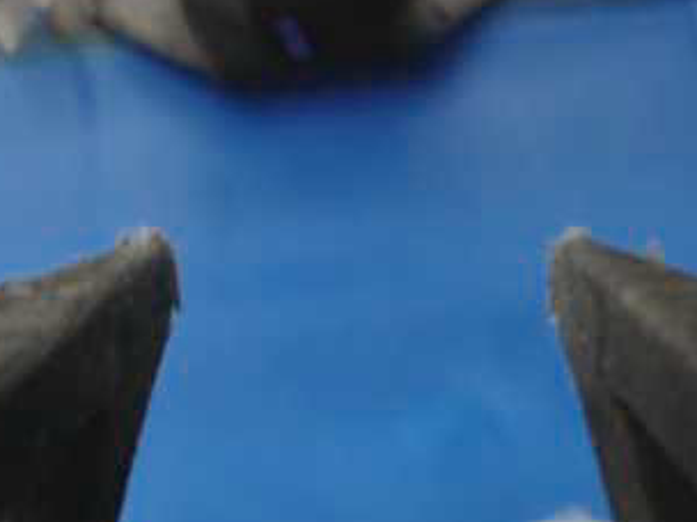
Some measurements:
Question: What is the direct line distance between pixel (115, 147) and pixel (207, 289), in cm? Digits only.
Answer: 10.7

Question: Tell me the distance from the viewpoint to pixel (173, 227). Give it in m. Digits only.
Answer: 0.608

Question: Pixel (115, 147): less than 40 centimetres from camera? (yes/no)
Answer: no

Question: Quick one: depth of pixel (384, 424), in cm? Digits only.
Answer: 51.9

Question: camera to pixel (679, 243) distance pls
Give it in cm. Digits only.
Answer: 57.8

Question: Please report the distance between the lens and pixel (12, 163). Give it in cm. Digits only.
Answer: 65.1

